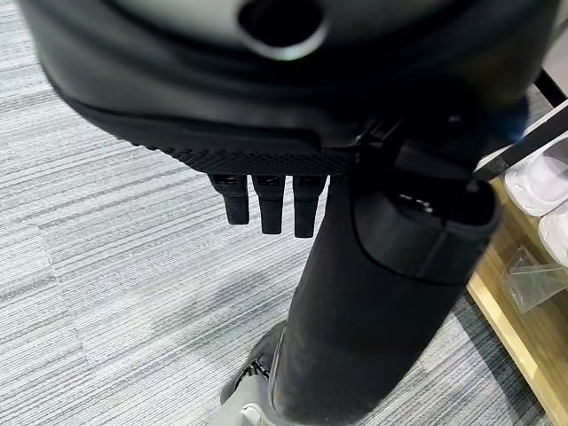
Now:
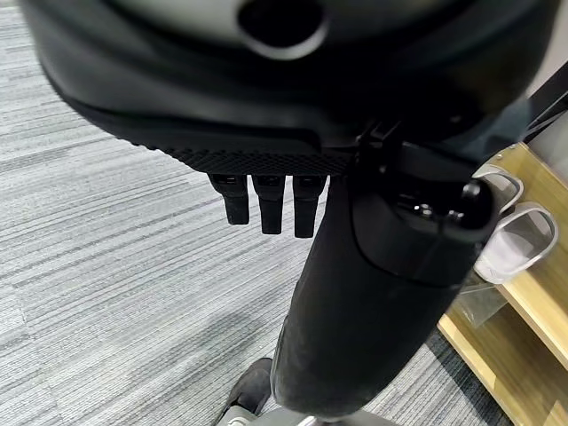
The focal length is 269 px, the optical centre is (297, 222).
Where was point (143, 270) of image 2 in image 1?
[167, 220]
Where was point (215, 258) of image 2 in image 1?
hidden
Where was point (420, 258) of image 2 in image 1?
on the gripper
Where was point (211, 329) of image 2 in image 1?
[235, 287]
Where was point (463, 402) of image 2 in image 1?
[493, 387]
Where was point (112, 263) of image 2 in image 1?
[136, 210]
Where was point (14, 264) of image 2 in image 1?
[39, 205]
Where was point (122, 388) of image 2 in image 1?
[145, 336]
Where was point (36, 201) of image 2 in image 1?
[60, 139]
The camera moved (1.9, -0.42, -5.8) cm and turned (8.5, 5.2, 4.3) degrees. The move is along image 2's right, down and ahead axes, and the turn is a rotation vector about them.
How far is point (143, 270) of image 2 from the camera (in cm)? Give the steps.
In image 1: (167, 220)
Lens distortion: small
With the camera's turn undone = (167, 220) rotated by (-8.5, -5.2, -4.3) degrees = (135, 272)
Parallax in x = 135 - 143 = -8 px, too small to triangulate
Estimated depth ≈ 56.5 cm
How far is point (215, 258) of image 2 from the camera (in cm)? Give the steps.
In image 1: hidden, so can't triangulate
Estimated depth ≈ 62.4 cm
